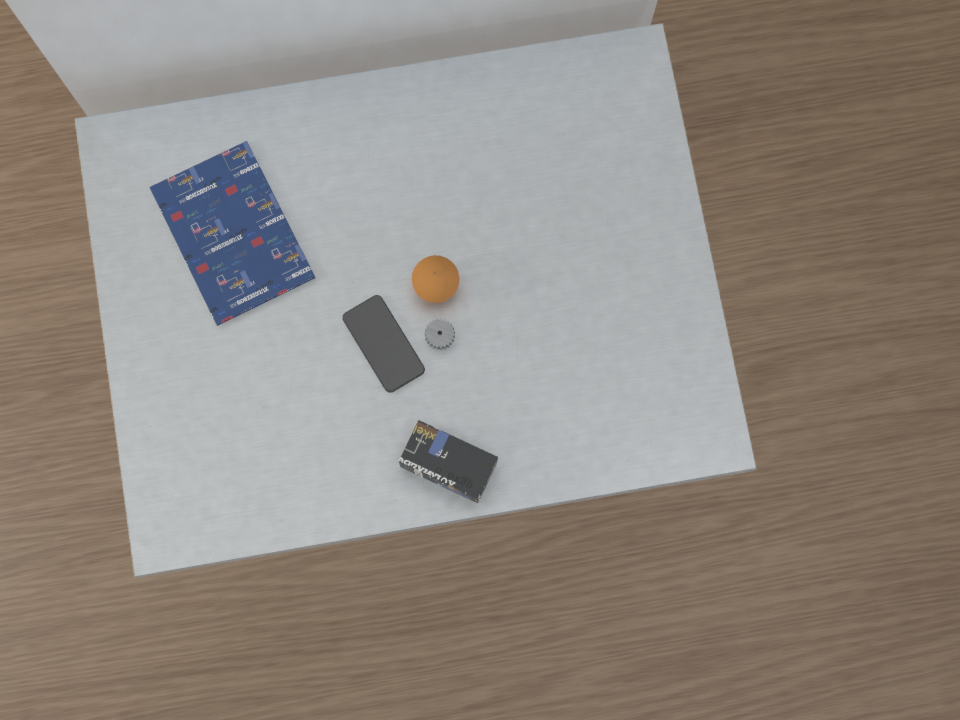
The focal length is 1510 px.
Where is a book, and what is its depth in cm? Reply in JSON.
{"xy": [232, 233], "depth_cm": 234.5}
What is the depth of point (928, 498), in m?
3.22
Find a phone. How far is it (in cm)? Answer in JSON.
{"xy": [383, 343], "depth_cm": 231.6}
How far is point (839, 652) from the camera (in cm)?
315.8
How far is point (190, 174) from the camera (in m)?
2.36
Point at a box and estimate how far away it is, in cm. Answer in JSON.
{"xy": [448, 461], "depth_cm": 221.9}
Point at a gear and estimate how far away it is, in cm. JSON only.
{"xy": [439, 339], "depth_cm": 230.6}
